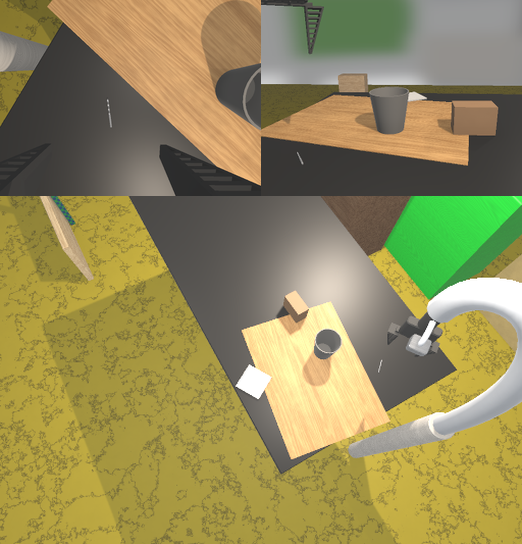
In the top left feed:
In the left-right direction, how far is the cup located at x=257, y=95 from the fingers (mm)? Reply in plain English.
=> The arm's lateral step to align the jaws with the cup located at x=257, y=95 is 239 mm right.
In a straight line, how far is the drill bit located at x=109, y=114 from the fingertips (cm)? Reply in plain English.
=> The drill bit located at x=109, y=114 lies roughly 19 cm from the fingertips.
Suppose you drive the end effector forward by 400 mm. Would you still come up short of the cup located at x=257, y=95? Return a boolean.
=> false
